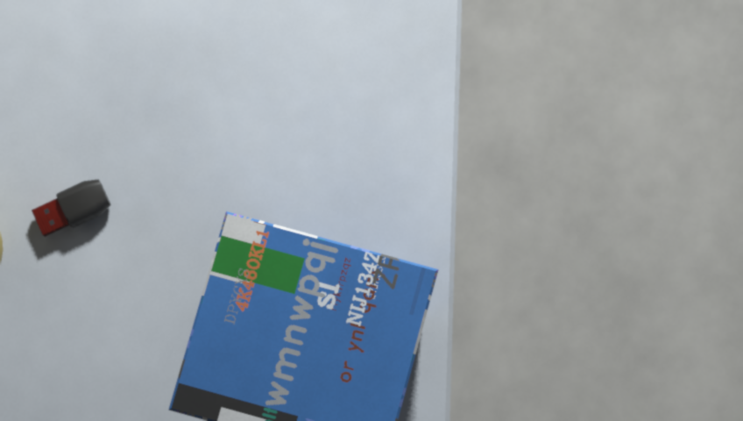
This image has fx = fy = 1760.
Which is closer to the camera if you compare the surface at <223, 353> and the plug seen at <72, 207>? -> The surface at <223, 353>.
Can you estimate how far the surface at <575, 189> is from the plug seen at <72, 207> in inches? -> 28.4 inches.
Camera-to-surface at <11, 303> range in inches? -> 29.0 inches.
What's the z-distance of the surface at <350, 327> from the camera in inches? -> 21.6 inches.
what depth is the surface at <272, 315> at
(Unit: inches) -> 21.7 inches.
Seen from the camera, which is farther off, the surface at <420, 376> or the surface at <575, 189>? -> The surface at <575, 189>.
